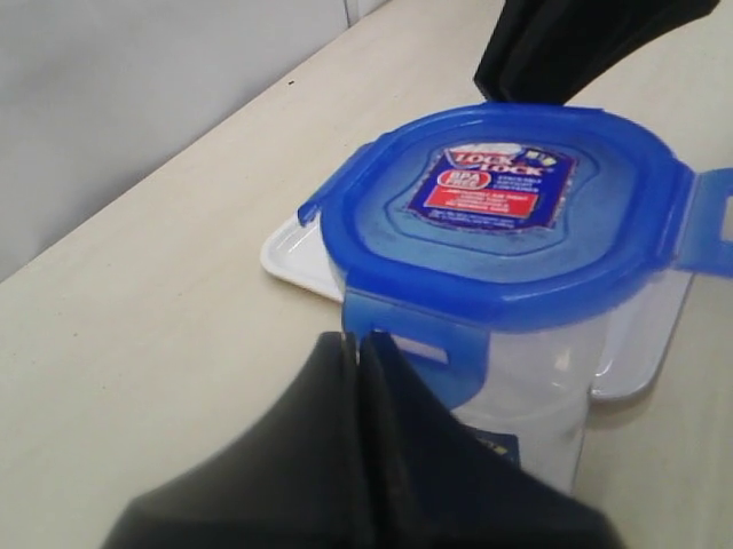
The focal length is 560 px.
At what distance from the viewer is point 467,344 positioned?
120mm

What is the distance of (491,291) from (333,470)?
0.062 m

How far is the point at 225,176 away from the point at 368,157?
1.180 feet

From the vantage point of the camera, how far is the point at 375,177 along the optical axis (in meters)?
0.158

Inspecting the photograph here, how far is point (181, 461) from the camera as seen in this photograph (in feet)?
0.972

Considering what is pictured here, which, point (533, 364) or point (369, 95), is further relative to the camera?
point (369, 95)

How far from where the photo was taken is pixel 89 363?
36.3 cm

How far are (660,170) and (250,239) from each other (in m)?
0.332

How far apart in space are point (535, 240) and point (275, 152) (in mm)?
418

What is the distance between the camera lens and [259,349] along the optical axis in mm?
343

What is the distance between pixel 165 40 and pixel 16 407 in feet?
1.139

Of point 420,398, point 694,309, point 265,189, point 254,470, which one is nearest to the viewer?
point 254,470

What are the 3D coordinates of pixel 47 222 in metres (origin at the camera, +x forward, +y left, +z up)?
(0.486, 0.270, 0.022)

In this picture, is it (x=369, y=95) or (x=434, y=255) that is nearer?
(x=434, y=255)

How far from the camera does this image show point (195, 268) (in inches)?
16.25

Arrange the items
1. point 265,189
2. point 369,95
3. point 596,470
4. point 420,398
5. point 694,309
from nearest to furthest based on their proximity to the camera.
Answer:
point 420,398 < point 596,470 < point 694,309 < point 265,189 < point 369,95

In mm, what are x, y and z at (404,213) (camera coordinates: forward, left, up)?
(143, -10, 9)

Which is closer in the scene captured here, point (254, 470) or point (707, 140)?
point (254, 470)

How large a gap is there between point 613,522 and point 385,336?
186mm

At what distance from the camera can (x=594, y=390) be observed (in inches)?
10.96

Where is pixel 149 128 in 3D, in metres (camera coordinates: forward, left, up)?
(0.543, 0.206, 0.114)

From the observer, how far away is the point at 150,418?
1.054ft

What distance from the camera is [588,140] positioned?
14.9 cm
